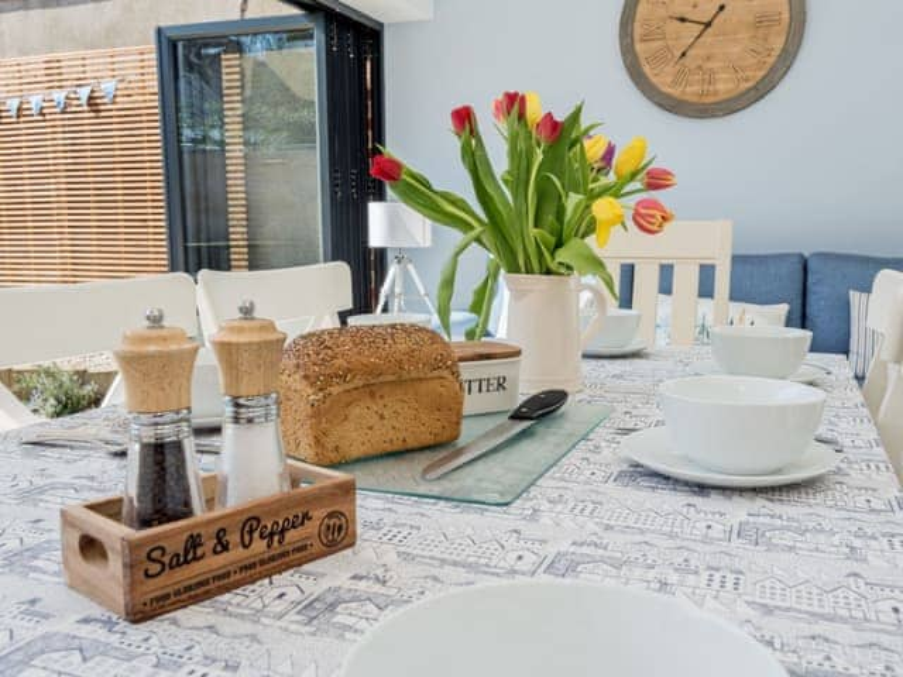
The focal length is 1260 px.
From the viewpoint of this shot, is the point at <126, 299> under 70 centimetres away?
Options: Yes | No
No

